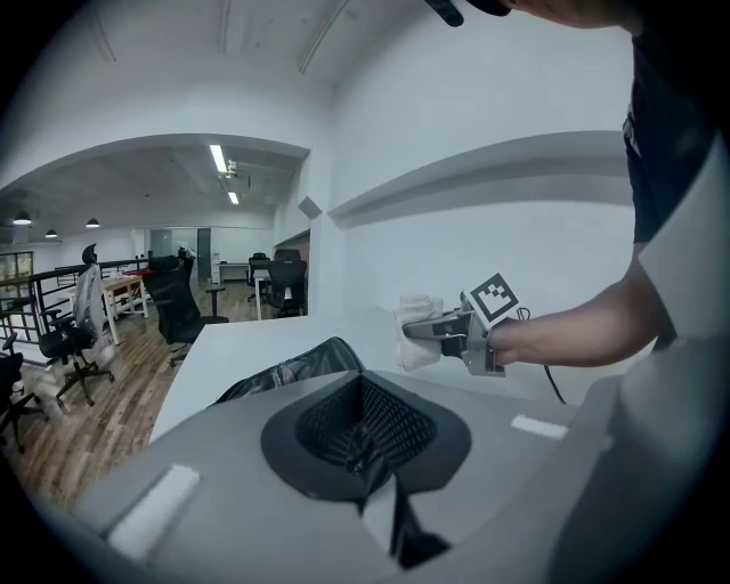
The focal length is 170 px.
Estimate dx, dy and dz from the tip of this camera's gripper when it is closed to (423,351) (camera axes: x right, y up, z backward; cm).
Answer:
(10.4, -5.8, -18.0)

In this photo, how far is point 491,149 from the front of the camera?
40.6cm

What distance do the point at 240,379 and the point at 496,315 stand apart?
56.4cm

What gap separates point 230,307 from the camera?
305.8cm

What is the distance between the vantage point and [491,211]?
556mm

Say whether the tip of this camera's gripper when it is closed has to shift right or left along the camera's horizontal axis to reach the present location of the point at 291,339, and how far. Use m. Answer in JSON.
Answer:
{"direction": "left", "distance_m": 0.278}

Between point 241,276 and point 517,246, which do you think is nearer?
point 517,246

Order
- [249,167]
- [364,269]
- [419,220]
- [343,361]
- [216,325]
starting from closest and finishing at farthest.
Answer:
[343,361] → [216,325] → [419,220] → [364,269] → [249,167]

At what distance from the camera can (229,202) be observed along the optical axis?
174.49 inches

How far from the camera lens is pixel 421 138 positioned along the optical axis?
60.0cm

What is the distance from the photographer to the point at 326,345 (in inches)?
14.25

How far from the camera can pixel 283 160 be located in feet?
9.402

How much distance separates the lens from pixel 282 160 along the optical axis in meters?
2.861

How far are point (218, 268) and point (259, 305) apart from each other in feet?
12.292

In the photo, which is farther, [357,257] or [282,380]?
[357,257]

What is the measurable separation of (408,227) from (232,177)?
412.8 cm

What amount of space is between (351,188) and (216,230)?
5712 mm

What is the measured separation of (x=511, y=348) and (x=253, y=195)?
263.48 inches

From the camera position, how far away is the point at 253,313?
289.1 centimetres

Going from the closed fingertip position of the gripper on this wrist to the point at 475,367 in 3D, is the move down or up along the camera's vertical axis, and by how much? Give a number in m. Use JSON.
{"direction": "down", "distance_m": 0.070}

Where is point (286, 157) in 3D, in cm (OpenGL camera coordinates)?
(-150.9, 268.8, -285.1)

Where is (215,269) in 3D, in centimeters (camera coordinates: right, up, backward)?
(-469.3, 64.4, -456.4)

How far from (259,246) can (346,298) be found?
5151mm

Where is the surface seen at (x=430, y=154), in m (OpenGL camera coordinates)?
(0.288, 0.561, -0.579)

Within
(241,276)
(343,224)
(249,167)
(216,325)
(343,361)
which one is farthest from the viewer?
(241,276)

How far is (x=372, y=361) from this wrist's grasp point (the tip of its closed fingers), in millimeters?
461

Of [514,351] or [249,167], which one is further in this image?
[249,167]
